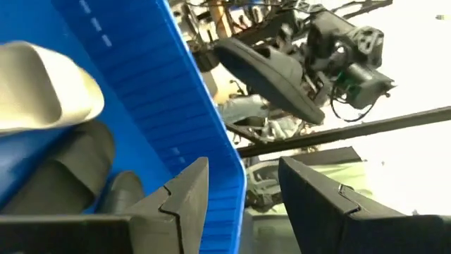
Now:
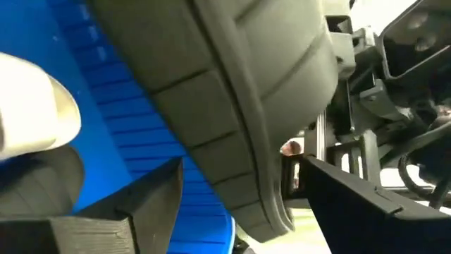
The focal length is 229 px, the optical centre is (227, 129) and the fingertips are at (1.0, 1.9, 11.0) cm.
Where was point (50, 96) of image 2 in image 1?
[80, 77]
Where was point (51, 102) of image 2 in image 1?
[81, 83]
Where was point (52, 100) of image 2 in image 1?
[82, 81]
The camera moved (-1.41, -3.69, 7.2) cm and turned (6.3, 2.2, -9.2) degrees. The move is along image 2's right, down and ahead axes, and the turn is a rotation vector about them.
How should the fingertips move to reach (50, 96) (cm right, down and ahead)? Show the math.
Same point in image 1: (80, 77)
Lens distortion: small
Without the rotation = (80, 77) rotated by (-6.3, -2.2, 9.2) degrees = (79, 79)
Disparity in x = 79 - 50 = 29 px
Pixels from centre = 79 - 227 = -148 px
Depth = (focal length × move right - pixels from centre × move ahead) / disparity = (229 × (-1.41) - (-148) × 7.2) / 29 = (-322.89 - (-1065.6)) / 29 = 742.71 / 29 = 25.6 cm
Right of the camera ≈ -20.0 cm
Down from the camera ≈ -3.7 cm
From the fingertips = (right, down, depth) - fingertips = (-20.0, -3.7, 25.6) - (1.0, 1.9, 11.0) = (-21.0, -5.6, 14.6) cm
Between the fingers? no
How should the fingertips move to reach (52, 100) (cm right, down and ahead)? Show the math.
Same point in image 1: (82, 81)
Lens distortion: small
Without the rotation = (82, 81) rotated by (-6.3, -2.2, 9.2) degrees = (81, 83)
Disparity in x = 81 - 52 = 29 px
Pixels from centre = 81 - 227 = -146 px
Depth = (focal length × move right - pixels from centre × move ahead) / disparity = (229 × (-1.41) - (-146) × 7.2) / 29 = (-322.89 - (-1051.2)) / 29 = 728.31 / 29 = 25.1 cm
Right of the camera ≈ -19.4 cm
Down from the camera ≈ -3.2 cm
From the fingertips = (right, down, depth) - fingertips = (-19.4, -3.2, 25.1) - (1.0, 1.9, 11.0) = (-20.4, -5.1, 14.1) cm
Between the fingers? no
